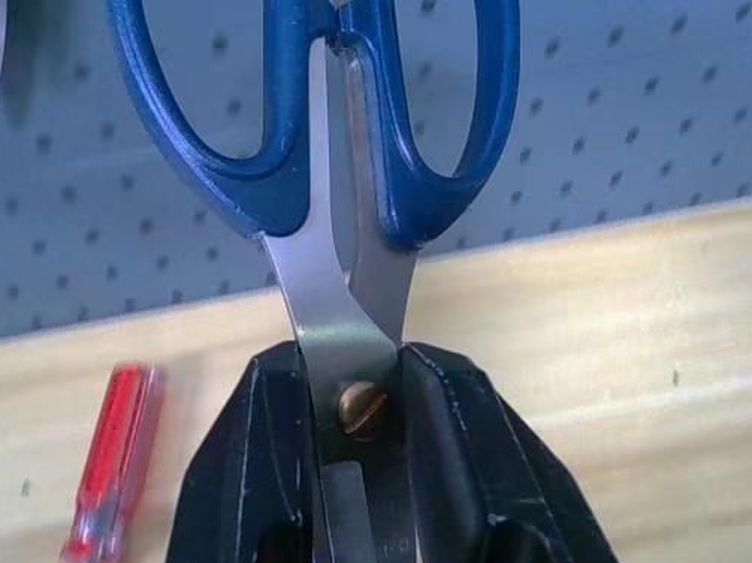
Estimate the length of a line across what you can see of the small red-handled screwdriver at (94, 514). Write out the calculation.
True size ≈ 2.1 cm
Opposite edges: (76, 509), (128, 523)
Size in the image = √((128 - 76)² + (523 - 509)²) = 54 px
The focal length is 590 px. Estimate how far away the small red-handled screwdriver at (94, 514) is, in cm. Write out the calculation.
Depth = focal length × true size / size in the image = 590 × 2.1 / 54 = 22.9 cm
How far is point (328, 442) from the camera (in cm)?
9.6
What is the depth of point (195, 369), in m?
0.280
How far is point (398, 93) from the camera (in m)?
0.103
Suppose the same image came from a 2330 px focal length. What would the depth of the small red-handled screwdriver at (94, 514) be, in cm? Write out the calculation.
Depth = focal length × true size / size in the image = 2330 × 2.1 / 54 = 90.6 cm
